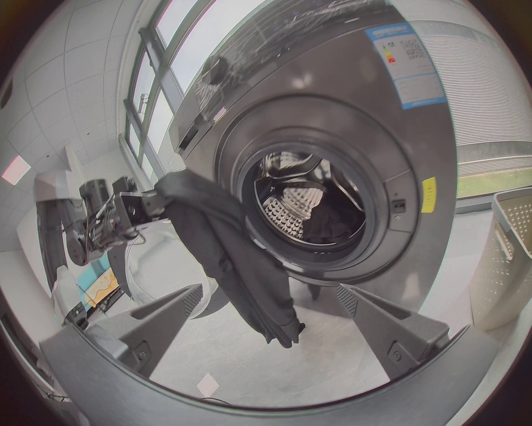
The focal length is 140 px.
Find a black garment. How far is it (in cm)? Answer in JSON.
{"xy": [206, 216], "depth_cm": 20.6}
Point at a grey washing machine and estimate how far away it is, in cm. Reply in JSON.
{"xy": [318, 116], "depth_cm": 17.3}
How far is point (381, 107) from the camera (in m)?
0.12
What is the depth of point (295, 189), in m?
0.61
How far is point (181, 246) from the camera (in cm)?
33.6
